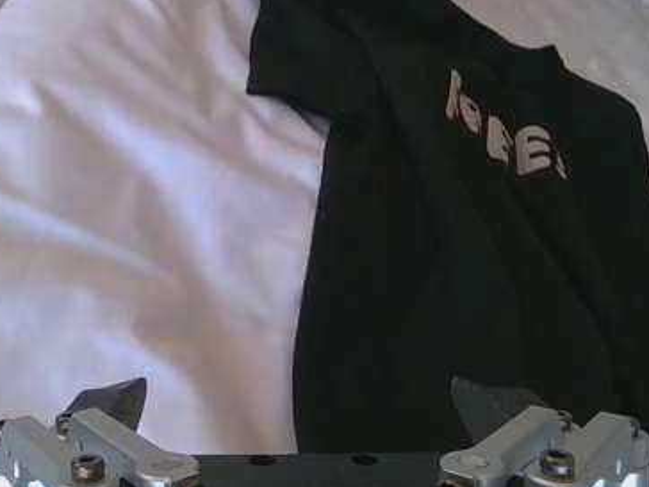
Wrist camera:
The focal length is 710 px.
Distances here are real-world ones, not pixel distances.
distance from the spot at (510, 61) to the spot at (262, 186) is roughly 42.3 centimetres
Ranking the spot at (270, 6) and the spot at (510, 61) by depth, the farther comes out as the spot at (510, 61).
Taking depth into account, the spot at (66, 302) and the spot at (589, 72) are 86.6 centimetres apart.
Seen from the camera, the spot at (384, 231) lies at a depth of 44.9 centimetres.
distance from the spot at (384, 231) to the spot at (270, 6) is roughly 22.3 centimetres
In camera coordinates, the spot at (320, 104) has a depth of 49.1 centimetres.
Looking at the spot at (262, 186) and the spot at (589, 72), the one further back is the spot at (589, 72).
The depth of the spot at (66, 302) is 29.6 centimetres.
